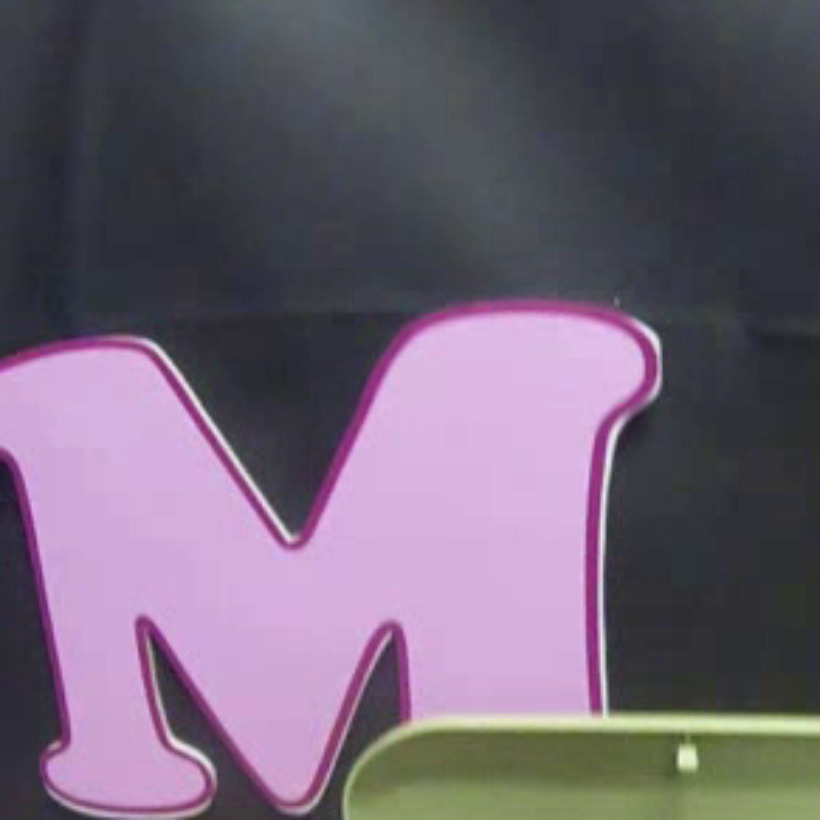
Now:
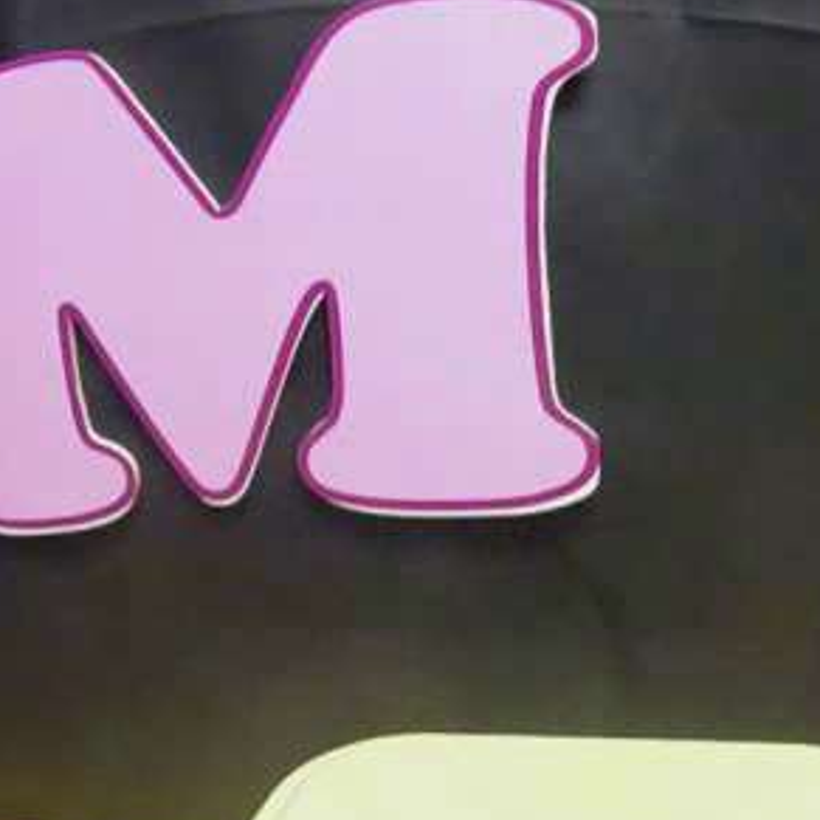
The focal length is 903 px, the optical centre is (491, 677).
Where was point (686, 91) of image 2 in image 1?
[746, 406]
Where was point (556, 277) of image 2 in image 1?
[614, 616]
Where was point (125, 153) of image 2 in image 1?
[192, 467]
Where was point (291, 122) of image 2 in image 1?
[358, 452]
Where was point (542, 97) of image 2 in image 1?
[605, 435]
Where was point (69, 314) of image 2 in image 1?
[145, 626]
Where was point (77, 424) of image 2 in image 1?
[156, 728]
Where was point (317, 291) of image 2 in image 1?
[386, 631]
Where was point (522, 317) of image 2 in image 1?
[581, 653]
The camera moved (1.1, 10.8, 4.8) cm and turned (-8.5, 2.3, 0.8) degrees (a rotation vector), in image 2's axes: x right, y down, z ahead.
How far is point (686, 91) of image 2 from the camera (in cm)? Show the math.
In image 1: (746, 406)
Lens distortion: too large to triangulate
Depth by eye: about 31.3 cm
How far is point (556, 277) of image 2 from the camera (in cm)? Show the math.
In image 1: (614, 616)
Lens distortion: too large to triangulate
Depth by eye: about 37.1 cm
